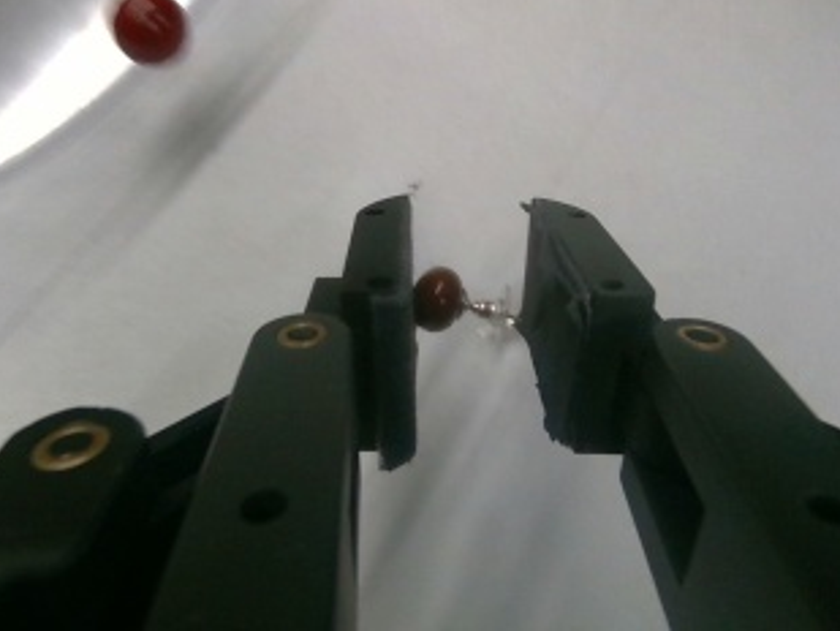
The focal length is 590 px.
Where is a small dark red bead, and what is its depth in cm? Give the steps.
Position in the image: (439, 295)
Opposite edges: (439, 267), (439, 330)
Size in the image = 330 - 267 = 63 px
Physical size: about 1.1 cm
Distance from the camera = focal length * physical size / size in the image = 590 * 1.1 / 63 = 10.3 cm
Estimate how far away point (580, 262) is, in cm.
9.1
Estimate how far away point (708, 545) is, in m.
0.06
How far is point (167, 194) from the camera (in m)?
0.15
